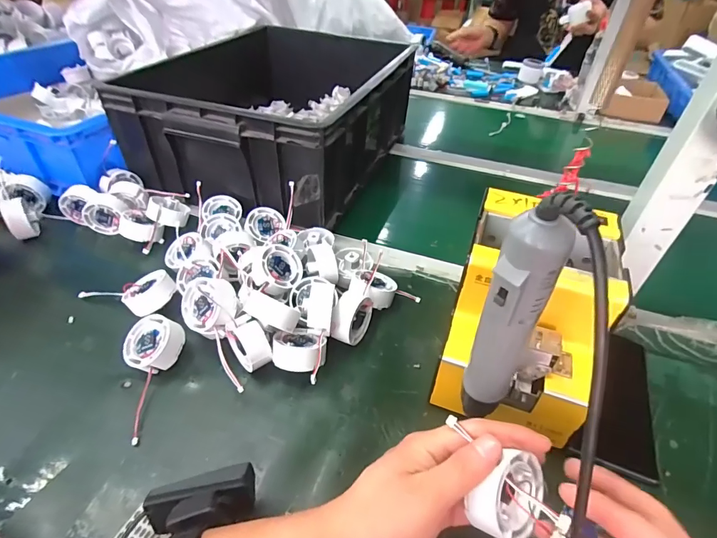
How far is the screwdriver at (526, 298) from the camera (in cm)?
25.6
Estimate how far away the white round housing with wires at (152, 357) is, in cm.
39.3
